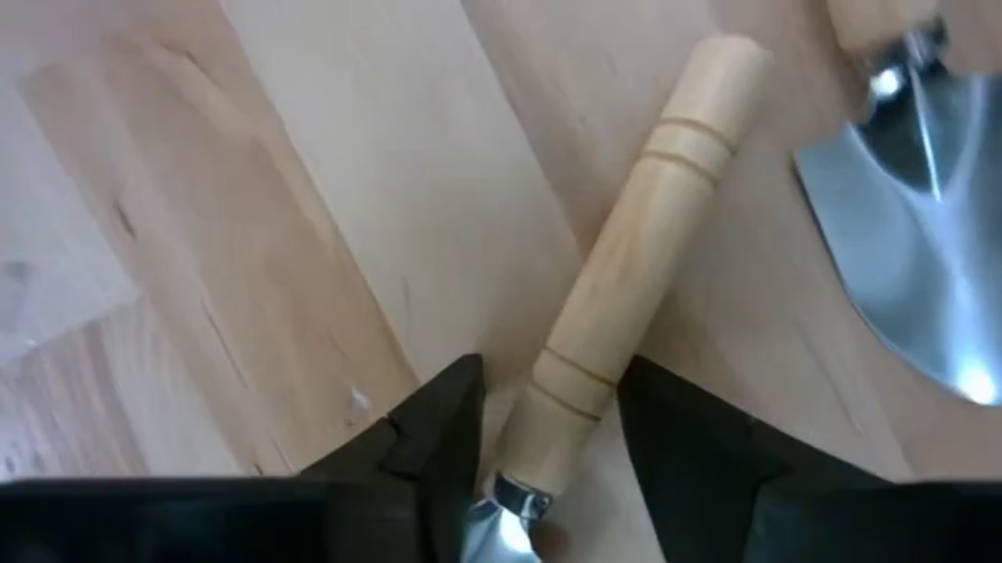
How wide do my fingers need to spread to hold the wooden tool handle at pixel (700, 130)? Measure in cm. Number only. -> 1.5
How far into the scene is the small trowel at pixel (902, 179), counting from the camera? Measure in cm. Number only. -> 10.0
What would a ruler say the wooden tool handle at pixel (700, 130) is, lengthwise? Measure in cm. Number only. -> 8.9
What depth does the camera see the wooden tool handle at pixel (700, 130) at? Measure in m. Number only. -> 0.089
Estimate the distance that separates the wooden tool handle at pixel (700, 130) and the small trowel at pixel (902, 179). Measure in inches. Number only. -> 1.8
